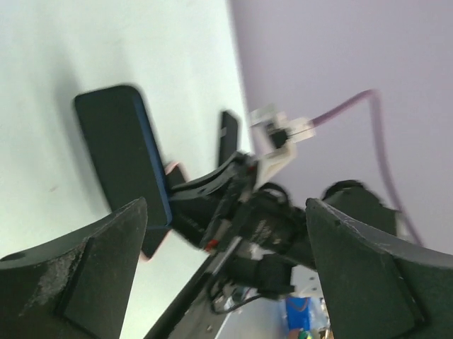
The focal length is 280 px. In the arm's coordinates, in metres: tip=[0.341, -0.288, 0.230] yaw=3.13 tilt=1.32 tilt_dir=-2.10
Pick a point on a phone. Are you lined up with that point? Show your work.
Phone: at (114, 119)
Going straight down, the gripper lands at: (17, 206)
Error right in the image ≈ 0.042 m
Error up in the image ≈ 0.082 m
Image right, in the arm's axes = (cos(yaw), sin(yaw)) = (cos(3.13), sin(3.13)) = (-1.000, 0.012)
Image up, in the arm's axes = (-sin(yaw), cos(yaw)) = (-0.012, -1.000)
Move = error right * image right + error up * image up = 0.042 * (-1.000, 0.012) + 0.082 * (-0.012, -1.000) = (-0.043, -0.081) m
Goal = tip + move = (0.341, -0.288) + (-0.043, -0.081) = (0.298, -0.369) m
Length of the move = sqrt((-0.043)^2 + (-0.081)^2) = 0.092 m
Lined up (within 0.02 m)? 0.092 >= 0.02, so no
